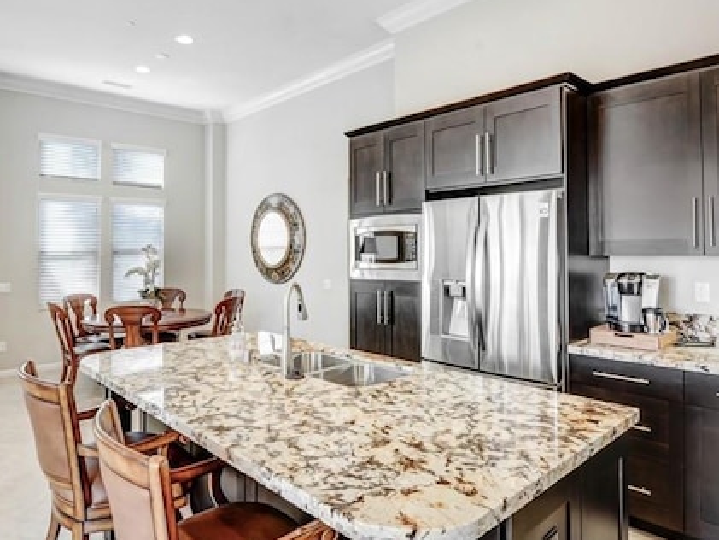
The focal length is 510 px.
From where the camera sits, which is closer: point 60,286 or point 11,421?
point 11,421

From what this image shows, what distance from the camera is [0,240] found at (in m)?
5.51

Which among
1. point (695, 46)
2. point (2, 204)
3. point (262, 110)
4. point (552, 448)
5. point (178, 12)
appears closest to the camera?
point (552, 448)

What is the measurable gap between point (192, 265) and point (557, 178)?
18.1 ft

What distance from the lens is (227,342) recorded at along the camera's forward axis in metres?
2.86

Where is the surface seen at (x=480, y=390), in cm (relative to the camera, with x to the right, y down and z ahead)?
(45, 45, 201)

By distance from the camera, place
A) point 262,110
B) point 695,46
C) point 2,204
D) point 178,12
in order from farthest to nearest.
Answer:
point 262,110 → point 2,204 → point 178,12 → point 695,46

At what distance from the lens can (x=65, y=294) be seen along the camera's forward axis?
6.05 m

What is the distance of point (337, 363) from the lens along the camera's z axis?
8.36 ft

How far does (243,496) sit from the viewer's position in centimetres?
189

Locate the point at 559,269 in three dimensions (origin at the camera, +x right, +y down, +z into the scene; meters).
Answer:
(1.09, -0.01, 2.94)

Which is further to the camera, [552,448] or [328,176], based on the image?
[328,176]

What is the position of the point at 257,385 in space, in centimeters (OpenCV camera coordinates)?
(-41, 45, 201)

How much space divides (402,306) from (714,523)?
2.03 metres

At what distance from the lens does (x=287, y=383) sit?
205 centimetres

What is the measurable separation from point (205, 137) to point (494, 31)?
4.83 metres

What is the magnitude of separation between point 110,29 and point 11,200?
2.58 meters

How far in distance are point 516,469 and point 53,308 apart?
4686mm

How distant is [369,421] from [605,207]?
215 centimetres

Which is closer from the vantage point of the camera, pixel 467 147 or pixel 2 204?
pixel 467 147

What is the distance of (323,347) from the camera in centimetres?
271

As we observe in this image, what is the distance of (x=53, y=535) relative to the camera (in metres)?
2.06

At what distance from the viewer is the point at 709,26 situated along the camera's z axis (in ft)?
9.50
